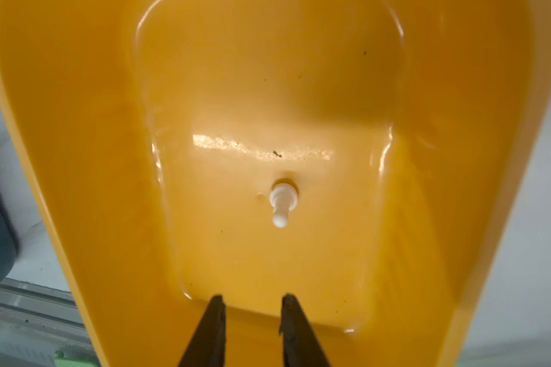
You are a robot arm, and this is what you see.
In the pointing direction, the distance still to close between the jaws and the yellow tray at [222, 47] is 8.4 centimetres.
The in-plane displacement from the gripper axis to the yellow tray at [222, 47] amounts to 1.2 centimetres left and 6.4 centimetres up.
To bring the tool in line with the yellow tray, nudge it left.
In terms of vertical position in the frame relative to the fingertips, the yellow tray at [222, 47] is further up.
